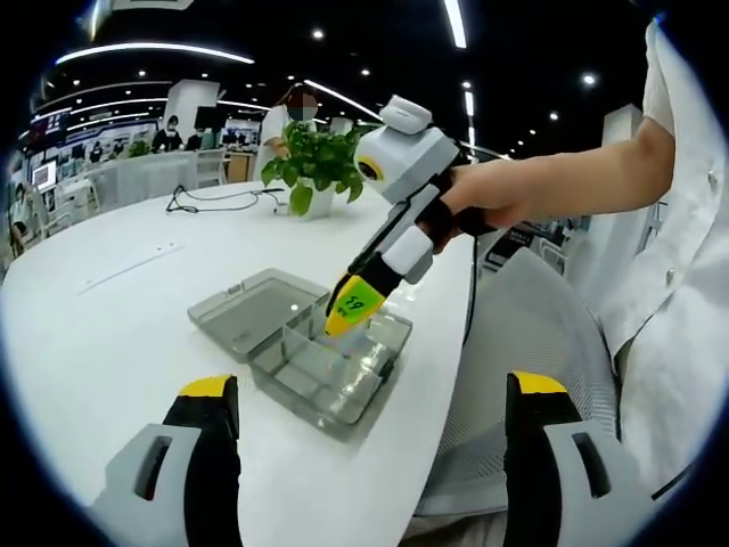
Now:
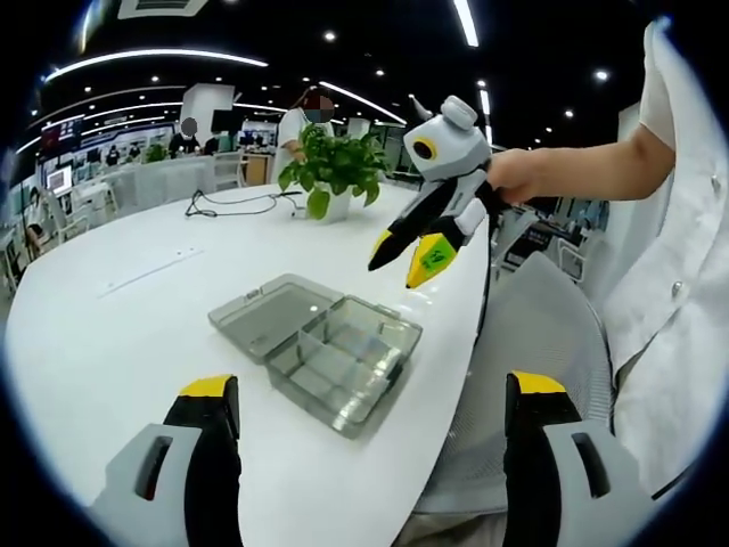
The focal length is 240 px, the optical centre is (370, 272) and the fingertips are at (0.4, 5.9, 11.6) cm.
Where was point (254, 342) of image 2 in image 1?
[236, 339]
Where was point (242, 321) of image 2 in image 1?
[223, 318]
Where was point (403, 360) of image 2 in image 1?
[394, 357]
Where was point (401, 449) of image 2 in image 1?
[396, 450]
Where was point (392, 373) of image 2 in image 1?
[383, 370]
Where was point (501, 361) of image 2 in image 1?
[492, 359]
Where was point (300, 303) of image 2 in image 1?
[283, 299]
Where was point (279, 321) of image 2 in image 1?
[262, 318]
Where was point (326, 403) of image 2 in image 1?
[313, 403]
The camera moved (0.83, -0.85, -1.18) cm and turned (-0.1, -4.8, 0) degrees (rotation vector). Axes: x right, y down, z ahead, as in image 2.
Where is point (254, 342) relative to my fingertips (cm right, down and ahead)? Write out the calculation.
Match in image 1: (236, 339)
Lens distortion: too large to triangulate
Depth ~ 24.2 cm
Right of the camera ~ -13.1 cm
Down from the camera ~ 8.0 cm
Offset = (right, down, depth) - fingertips = (-13.1, 8.0, 24.2) - (0.4, 5.9, 11.6) = (-13.5, 2.1, 12.6) cm
Is that point where the fingertips would close? no
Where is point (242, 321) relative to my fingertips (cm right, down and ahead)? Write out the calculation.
Match in image 1: (223, 318)
Lens distortion: too large to triangulate
Depth ~ 26.9 cm
Right of the camera ~ -16.2 cm
Down from the camera ~ 6.3 cm
Offset = (right, down, depth) - fingertips = (-16.2, 6.3, 26.9) - (0.4, 5.9, 11.6) = (-16.6, 0.4, 15.3) cm
Is that point where the fingertips would close? no
